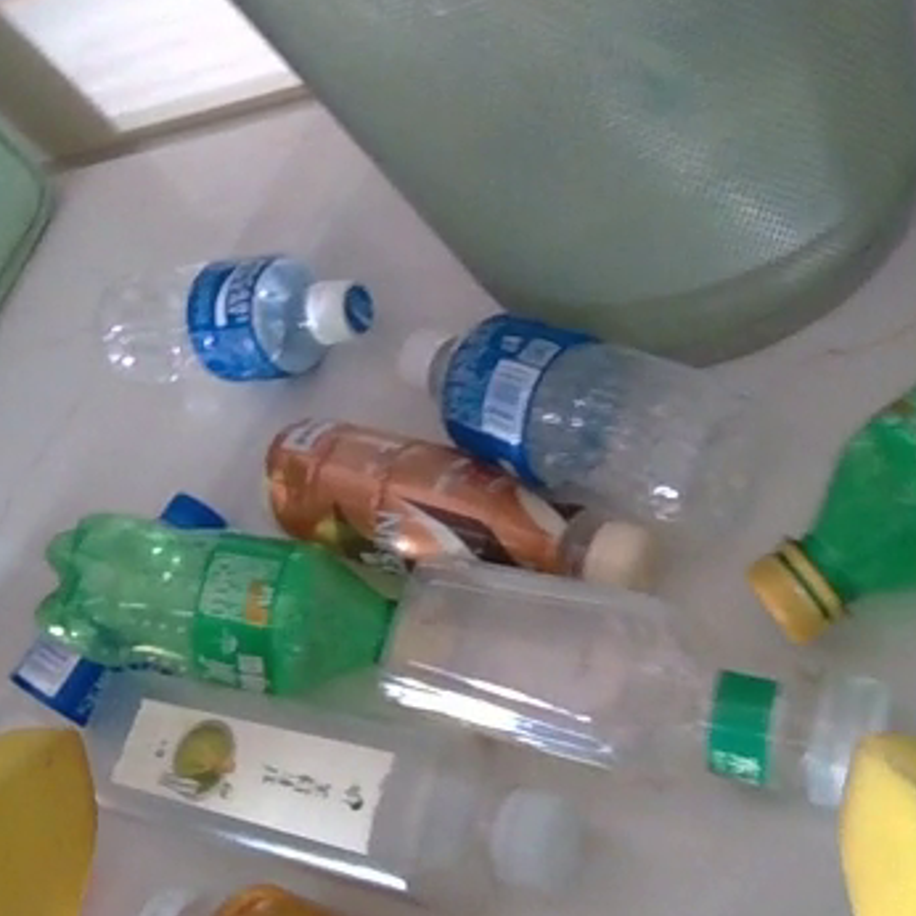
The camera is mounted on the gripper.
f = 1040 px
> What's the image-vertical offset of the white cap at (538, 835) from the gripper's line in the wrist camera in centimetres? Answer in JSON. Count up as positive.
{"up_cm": -19.5}
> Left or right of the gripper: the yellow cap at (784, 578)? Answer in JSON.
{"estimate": "right"}
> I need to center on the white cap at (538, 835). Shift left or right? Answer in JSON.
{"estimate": "right"}
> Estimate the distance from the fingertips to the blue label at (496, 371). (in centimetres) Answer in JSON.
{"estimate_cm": 31.7}
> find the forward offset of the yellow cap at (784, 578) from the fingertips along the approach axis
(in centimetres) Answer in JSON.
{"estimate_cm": 20.4}
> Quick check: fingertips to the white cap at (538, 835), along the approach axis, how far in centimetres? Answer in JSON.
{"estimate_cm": 16.5}
